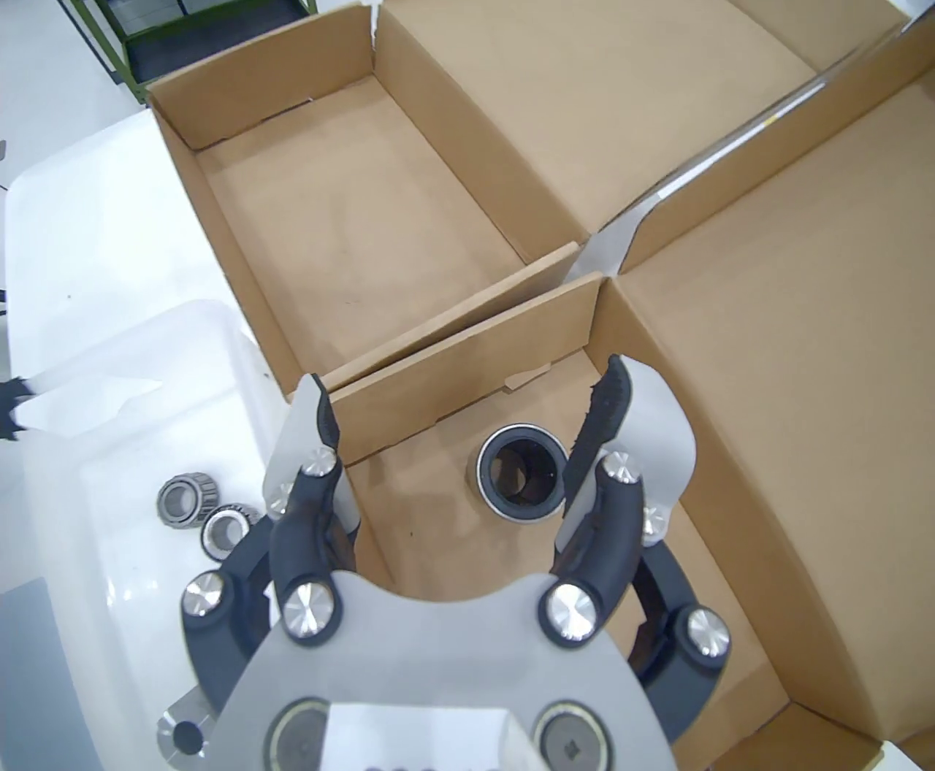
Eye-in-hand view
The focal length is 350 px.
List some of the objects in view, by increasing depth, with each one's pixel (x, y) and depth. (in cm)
metal roller bearing: [517, 472]; 21.0 cm
metal roller bearing: [226, 525]; 23.2 cm
metal roller bearing: [185, 501]; 23.5 cm
translucent plastic bin: [182, 390]; 26.1 cm
open cardboard box: [362, 208]; 30.4 cm
green metal cart: [201, 29]; 105.4 cm

